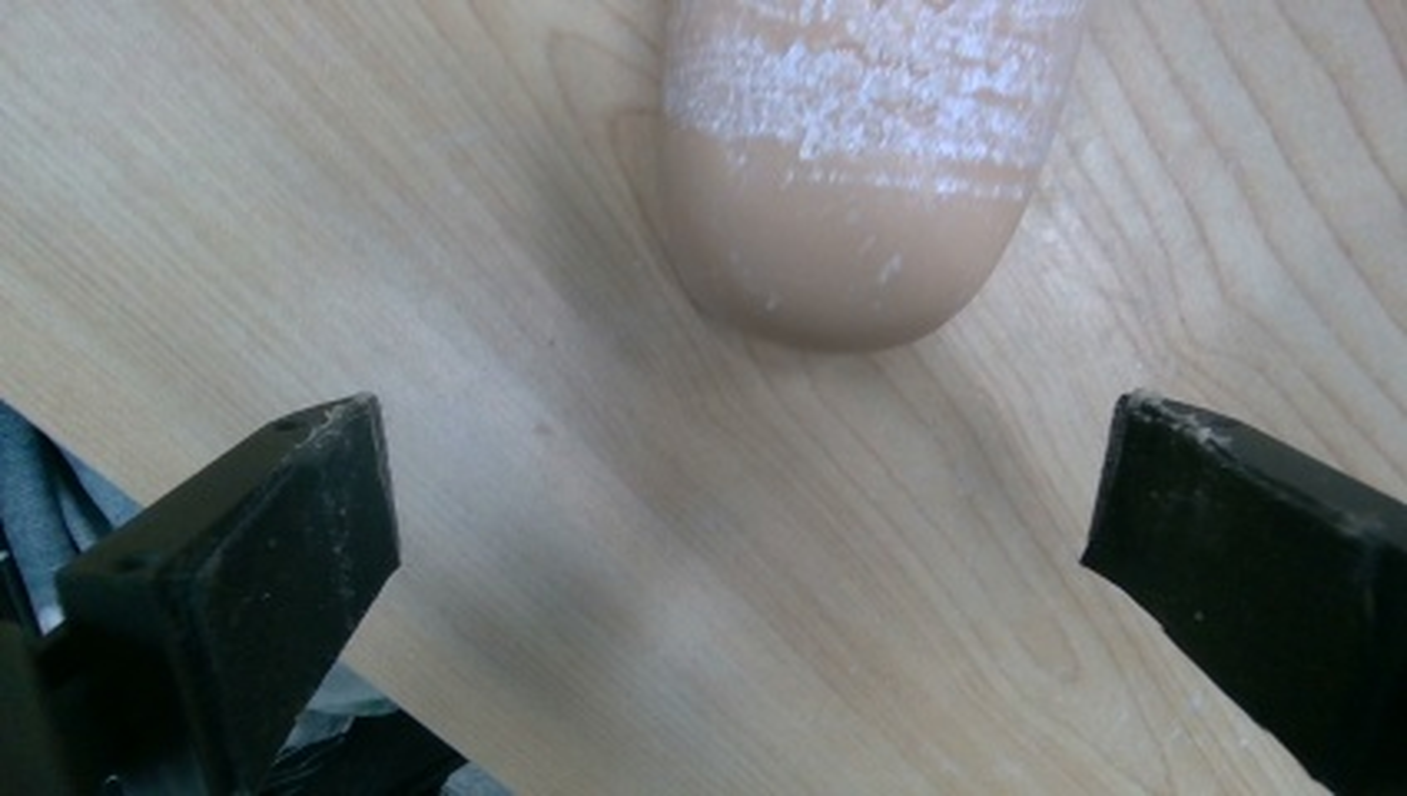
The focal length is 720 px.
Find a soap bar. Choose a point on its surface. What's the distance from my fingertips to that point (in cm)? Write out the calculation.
Where the fingertips would meet: pixel (759, 439), depth ~ 11.2 cm
Soap bar: pixel (871, 157), depth ~ 8.1 cm
Forward = object depth - fingertip depth = 8.1 - 11.2 = -3.1 cm
Right of the fingertips ~ 1.0 cm
Down from the fingertips ~ -3.3 cm
Straight-line distance = sqrt(forward**2 + right**2 + down**2) = sqrt((-3.1)**2 + 1.0**2 + (-3.3)**2) = 4.6 cm
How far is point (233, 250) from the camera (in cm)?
13.0
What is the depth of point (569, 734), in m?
0.170
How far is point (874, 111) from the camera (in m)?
0.079
